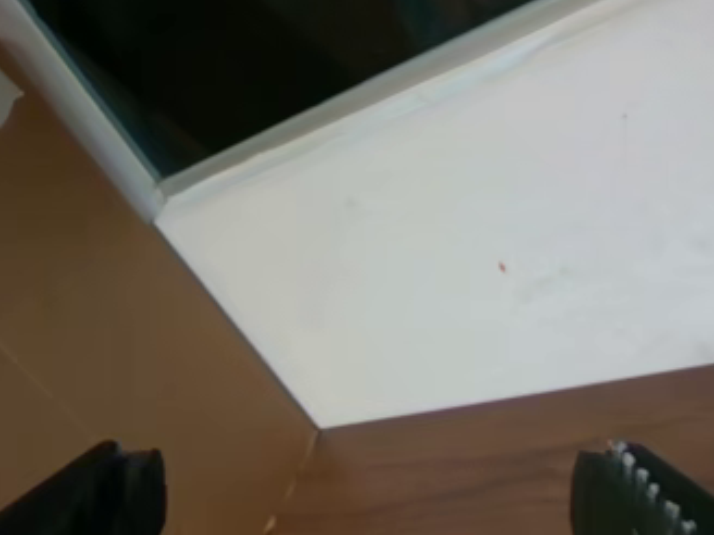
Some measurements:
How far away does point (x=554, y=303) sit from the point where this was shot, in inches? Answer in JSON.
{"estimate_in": 27.3}

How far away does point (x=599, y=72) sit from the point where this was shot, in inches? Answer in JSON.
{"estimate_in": 21.4}

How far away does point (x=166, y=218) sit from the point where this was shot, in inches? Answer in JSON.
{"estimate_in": 31.9}

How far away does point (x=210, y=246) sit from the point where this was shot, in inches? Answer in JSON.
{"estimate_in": 32.0}

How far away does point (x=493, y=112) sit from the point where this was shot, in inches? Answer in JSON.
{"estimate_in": 23.4}

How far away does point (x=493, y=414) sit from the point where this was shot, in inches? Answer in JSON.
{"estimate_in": 31.1}

